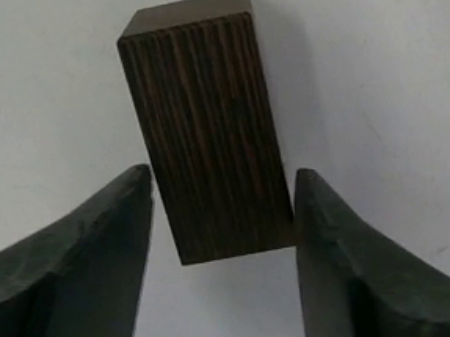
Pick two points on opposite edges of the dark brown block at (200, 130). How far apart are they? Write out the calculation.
Real size: about 2.8 cm
Edge pixels: (146, 141), (271, 116)
Size in the image = sqrt((271 - 146)^2 + (141 - 116)^2) = 127 px
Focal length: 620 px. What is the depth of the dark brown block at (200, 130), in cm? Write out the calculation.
Distance from the camera = focal length * real size / size in the image = 620 * 2.8 / 127 = 13.7 cm
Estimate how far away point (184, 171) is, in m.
0.141
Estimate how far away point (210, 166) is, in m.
0.141
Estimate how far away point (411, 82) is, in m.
0.164
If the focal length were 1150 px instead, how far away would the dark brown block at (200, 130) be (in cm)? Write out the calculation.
Distance from the camera = focal length * real size / size in the image = 1150 * 2.8 / 127 = 25.4 cm
